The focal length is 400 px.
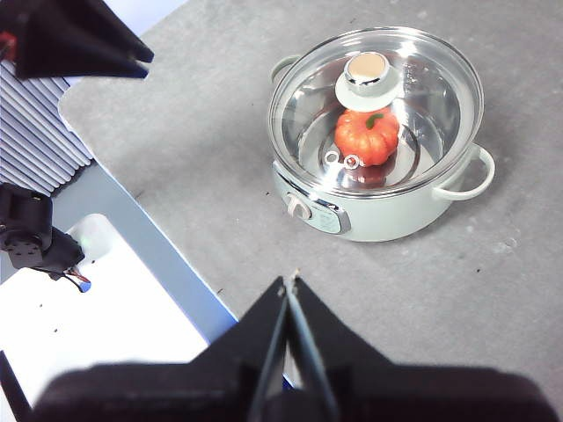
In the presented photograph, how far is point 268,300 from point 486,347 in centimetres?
42.3

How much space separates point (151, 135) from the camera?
26.94 inches

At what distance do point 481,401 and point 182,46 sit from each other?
2.748 feet

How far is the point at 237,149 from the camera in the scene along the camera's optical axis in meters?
0.64

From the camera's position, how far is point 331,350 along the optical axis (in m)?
0.08

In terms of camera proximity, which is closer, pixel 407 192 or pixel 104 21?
pixel 104 21

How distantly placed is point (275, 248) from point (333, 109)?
21.3 centimetres

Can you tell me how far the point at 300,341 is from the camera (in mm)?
100

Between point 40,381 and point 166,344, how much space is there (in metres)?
0.17

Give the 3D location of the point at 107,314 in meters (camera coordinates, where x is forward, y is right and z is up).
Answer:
(0.544, -0.247, -0.143)

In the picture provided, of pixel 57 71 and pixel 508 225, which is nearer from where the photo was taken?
pixel 57 71

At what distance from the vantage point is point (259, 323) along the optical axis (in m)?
0.10

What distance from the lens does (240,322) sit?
9.6 cm

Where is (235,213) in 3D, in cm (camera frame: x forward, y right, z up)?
(58.4, -7.9, -0.5)

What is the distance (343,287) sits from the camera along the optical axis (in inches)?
19.86

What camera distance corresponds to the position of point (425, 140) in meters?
0.54

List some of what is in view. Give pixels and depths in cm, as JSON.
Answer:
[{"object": "pot", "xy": [378, 132], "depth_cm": 47.8}]
